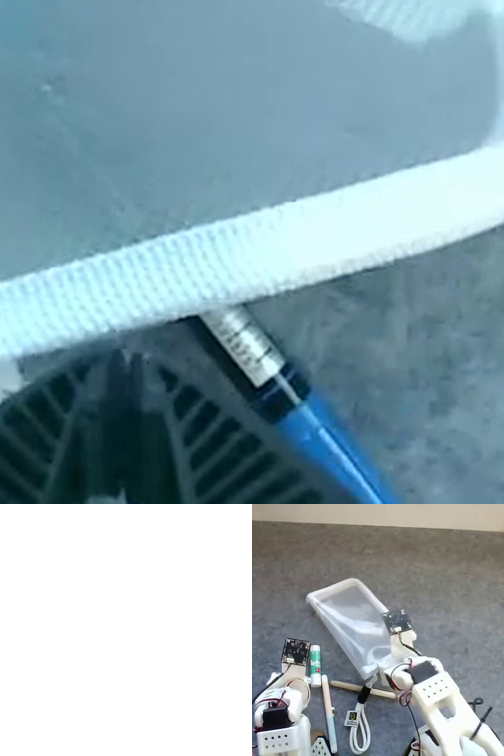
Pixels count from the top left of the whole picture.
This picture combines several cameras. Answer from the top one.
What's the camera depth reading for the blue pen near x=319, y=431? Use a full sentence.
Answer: From the viewpoint of this photo, the blue pen near x=319, y=431 is 156 millimetres away.
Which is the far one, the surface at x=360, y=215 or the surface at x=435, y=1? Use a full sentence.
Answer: Of the surface at x=360, y=215 and the surface at x=435, y=1, the more remote from the camera is the surface at x=435, y=1.
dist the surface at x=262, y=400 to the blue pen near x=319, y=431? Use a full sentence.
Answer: The 3D distance between the surface at x=262, y=400 and the blue pen near x=319, y=431 comes to 11 millimetres.
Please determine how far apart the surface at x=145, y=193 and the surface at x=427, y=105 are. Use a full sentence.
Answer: A straight line from the surface at x=145, y=193 to the surface at x=427, y=105 would be 50 millimetres long.
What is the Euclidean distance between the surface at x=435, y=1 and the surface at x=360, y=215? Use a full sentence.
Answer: Measured point to point, the surface at x=435, y=1 and the surface at x=360, y=215 are 54 millimetres apart.
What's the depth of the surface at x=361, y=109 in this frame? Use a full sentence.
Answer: The scene depth at the surface at x=361, y=109 is 156 millimetres.
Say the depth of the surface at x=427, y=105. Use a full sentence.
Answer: The surface at x=427, y=105 has a depth from the camera of 155 millimetres.
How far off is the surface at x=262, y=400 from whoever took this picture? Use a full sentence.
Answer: The scene depth at the surface at x=262, y=400 is 157 millimetres.
